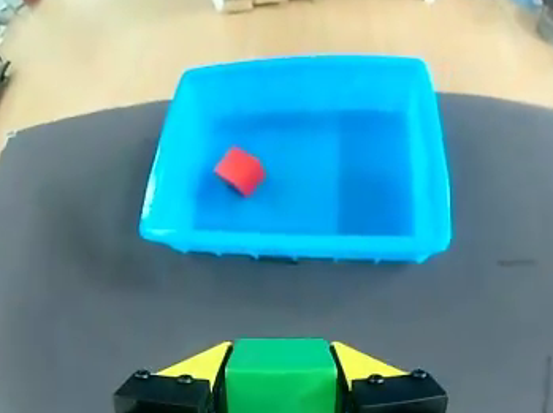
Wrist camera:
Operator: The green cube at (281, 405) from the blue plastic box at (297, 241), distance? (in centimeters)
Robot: 13.7 cm or so.
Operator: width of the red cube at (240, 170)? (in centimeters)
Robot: Just about 4.0 cm.
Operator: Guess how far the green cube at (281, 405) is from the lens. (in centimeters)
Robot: About 8.9 cm.
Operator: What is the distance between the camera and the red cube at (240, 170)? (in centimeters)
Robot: Roughly 28.7 cm.
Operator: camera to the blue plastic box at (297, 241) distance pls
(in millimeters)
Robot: Depth: 219 mm.
